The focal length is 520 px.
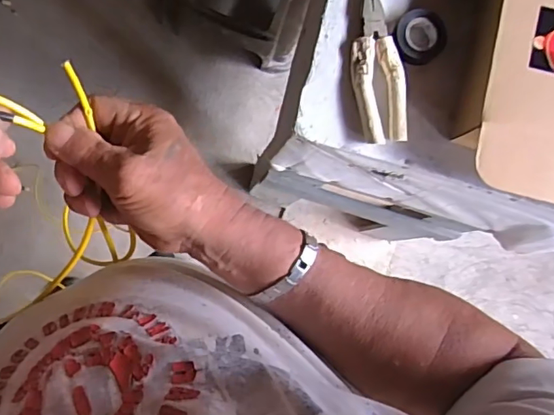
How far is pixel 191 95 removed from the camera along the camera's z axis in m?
1.332

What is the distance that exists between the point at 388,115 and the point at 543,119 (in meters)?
0.169

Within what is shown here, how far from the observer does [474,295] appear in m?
1.433

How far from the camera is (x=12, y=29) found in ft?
4.184

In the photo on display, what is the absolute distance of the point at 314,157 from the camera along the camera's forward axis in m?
0.715

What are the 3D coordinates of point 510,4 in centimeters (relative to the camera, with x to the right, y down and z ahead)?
(27.0, -23.7, 62.9)

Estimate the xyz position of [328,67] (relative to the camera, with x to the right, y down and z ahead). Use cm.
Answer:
(6.3, -17.4, 65.2)

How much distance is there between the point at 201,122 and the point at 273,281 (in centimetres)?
107.0

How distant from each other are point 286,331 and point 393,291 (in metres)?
0.071

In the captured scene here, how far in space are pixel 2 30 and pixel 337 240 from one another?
1023mm

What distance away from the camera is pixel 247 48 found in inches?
50.46

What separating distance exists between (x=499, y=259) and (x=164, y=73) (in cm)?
103.1

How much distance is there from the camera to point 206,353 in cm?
26.5

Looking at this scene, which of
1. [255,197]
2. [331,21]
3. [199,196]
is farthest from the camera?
[255,197]

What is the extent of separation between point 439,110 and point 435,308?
0.454 m

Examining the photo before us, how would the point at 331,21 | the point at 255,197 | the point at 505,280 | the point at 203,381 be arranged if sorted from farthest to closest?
the point at 505,280 > the point at 255,197 > the point at 331,21 > the point at 203,381

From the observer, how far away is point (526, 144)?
24.49 inches

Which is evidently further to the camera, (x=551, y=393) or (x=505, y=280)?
(x=505, y=280)

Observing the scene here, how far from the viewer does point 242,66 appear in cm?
136.4

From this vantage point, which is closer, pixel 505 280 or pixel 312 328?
pixel 312 328

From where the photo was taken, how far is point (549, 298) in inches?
58.34

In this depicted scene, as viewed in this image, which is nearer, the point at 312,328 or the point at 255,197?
the point at 312,328

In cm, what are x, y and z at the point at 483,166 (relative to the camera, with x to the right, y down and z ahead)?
(23.5, -4.8, 61.9)
